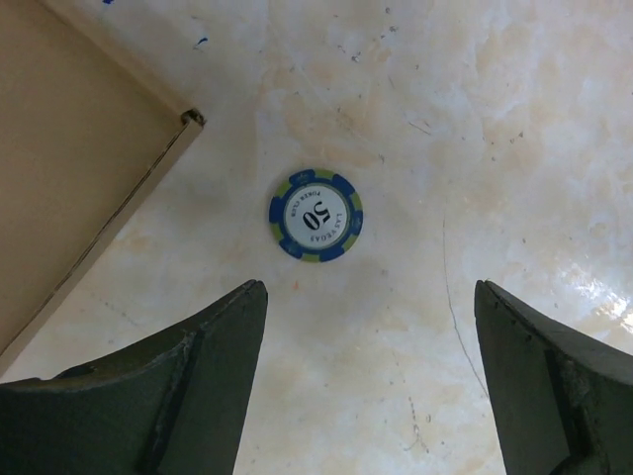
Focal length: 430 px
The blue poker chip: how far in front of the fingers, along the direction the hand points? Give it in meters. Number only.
0.047
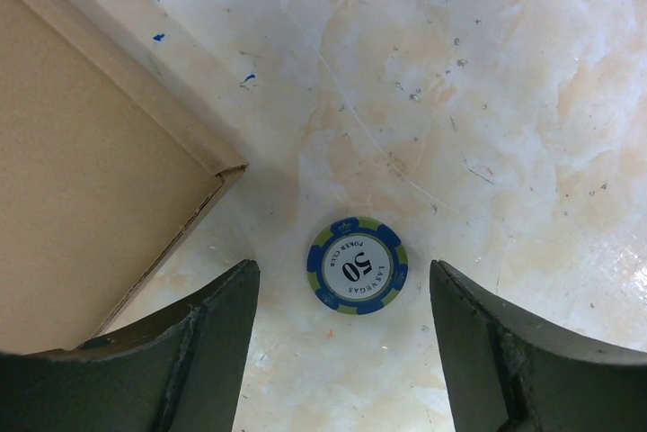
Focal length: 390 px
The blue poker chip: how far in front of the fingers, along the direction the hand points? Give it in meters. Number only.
0.006
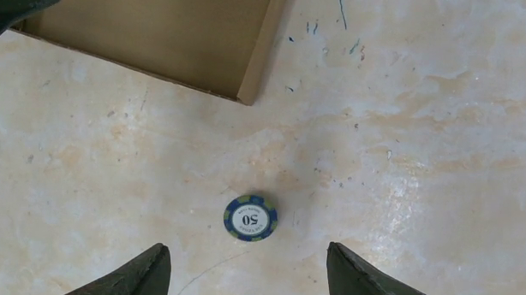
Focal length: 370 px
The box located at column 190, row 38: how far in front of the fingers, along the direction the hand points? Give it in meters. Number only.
0.184
